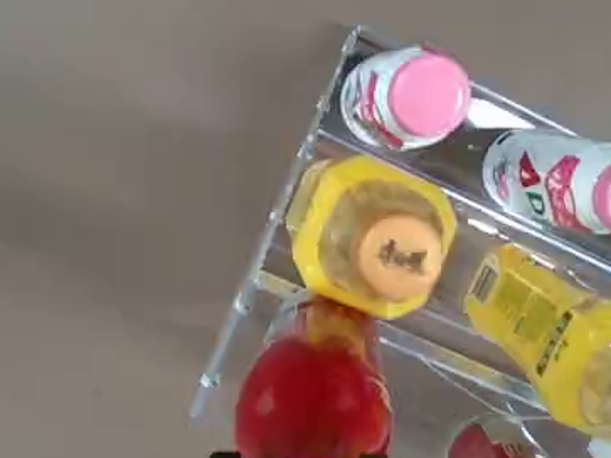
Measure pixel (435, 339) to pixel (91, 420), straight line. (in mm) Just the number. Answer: 301
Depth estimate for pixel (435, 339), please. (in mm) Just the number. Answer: 538
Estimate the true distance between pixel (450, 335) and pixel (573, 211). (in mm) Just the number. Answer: 199
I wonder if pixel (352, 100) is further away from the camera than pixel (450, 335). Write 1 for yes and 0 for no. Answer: 0
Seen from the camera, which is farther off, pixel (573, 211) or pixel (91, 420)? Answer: pixel (91, 420)
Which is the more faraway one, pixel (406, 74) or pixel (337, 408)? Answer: pixel (406, 74)
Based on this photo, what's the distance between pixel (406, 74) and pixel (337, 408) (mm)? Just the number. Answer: 191
